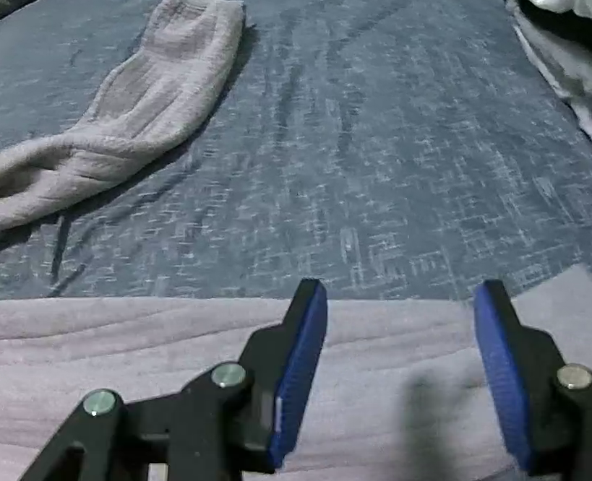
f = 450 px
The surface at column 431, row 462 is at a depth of 0.19 m.
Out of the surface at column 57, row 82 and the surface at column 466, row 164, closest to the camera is the surface at column 466, row 164.
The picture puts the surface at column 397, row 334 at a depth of 0.23 m.
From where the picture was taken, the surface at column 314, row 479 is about 0.20 m away.
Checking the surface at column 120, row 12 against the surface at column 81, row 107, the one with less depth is the surface at column 81, row 107.
